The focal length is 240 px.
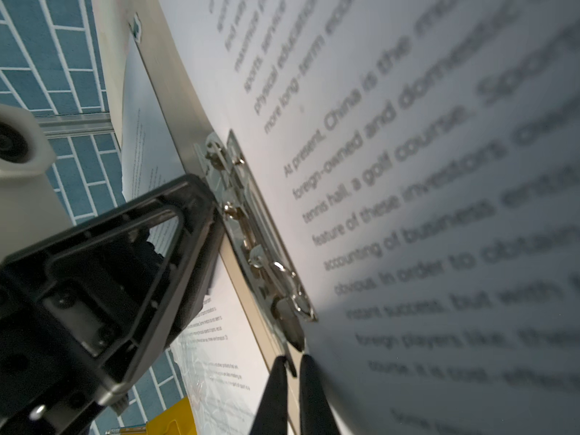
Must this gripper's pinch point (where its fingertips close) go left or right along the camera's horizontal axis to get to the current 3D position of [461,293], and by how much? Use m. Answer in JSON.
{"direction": "right", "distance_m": 0.031}

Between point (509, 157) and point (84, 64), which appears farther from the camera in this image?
point (84, 64)

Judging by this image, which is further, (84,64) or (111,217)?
(84,64)

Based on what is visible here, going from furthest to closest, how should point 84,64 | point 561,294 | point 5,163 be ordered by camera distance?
point 84,64
point 5,163
point 561,294

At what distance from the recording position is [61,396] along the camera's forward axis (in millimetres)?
85

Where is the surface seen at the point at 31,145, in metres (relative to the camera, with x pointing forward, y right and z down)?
(0.119, -0.125, -0.032)

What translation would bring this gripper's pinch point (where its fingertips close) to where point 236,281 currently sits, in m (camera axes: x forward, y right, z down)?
(0.030, -0.026, -0.023)

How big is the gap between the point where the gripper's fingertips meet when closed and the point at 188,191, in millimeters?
74

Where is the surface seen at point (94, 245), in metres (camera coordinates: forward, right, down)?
(0.095, -0.077, 0.010)

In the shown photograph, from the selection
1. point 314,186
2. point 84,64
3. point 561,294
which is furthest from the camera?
point 84,64

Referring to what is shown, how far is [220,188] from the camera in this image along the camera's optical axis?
0.10 meters

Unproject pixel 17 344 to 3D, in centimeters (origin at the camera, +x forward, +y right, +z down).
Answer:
(7.9, -9.0, 3.9)

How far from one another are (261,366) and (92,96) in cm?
62.7

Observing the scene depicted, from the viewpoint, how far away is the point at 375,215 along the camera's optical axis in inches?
2.02

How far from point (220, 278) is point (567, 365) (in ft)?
0.43

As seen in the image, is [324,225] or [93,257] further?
[93,257]

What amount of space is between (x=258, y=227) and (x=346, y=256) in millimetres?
42

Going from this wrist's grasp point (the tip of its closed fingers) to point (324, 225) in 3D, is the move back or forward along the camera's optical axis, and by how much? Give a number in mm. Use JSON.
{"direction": "back", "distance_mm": 27}

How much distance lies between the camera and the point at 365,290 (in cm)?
6.0

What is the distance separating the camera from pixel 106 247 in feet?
0.35

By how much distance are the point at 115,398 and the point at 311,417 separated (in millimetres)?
80

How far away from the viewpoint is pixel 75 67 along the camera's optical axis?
0.43 m

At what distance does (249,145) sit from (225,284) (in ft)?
0.27

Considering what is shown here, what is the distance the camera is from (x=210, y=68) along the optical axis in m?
0.09

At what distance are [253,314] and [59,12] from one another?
0.47m

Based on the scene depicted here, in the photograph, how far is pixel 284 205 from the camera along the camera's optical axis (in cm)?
7.7

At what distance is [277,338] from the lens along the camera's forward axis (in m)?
0.10
